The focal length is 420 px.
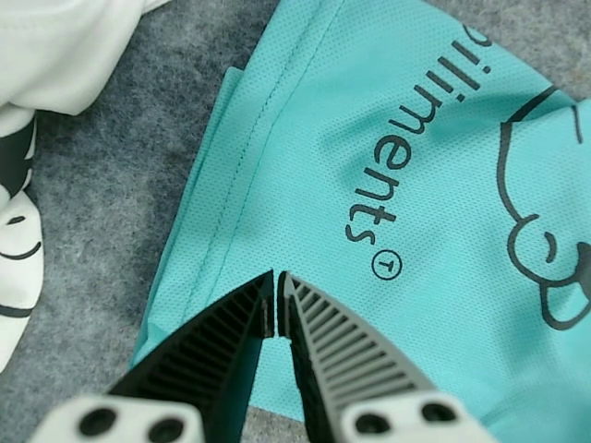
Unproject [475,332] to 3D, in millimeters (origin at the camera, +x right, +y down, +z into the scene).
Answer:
(71, 44, 161)

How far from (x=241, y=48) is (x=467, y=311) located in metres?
0.13

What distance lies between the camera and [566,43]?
0.15m

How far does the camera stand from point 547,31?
0.15m

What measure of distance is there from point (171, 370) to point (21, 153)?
8.9 cm

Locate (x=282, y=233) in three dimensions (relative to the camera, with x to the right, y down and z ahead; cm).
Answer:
(-0.2, 0.5, 14.6)

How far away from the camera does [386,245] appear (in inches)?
6.03

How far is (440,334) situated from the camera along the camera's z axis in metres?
0.16

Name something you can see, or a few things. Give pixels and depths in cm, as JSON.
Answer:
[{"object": "white shirt", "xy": [65, 47], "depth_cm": 12.5}, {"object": "teal shirt", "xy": [416, 138], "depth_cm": 15.0}]

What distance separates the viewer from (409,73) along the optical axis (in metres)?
0.15

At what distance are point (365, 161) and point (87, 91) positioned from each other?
0.311ft

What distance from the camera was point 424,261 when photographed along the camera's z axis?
155mm

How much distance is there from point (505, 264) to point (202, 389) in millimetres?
124

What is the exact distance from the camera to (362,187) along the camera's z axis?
151 mm

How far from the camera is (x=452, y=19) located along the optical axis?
0.15 metres
